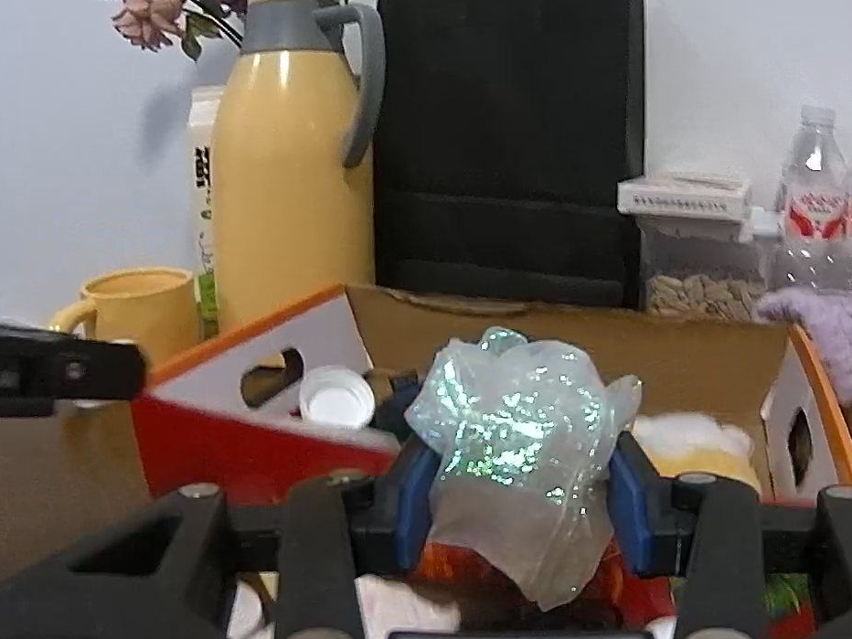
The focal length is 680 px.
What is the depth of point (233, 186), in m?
0.489
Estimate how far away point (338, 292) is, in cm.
48.0
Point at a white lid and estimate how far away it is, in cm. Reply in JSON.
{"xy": [335, 396], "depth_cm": 35.1}
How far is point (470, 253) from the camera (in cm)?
60.9
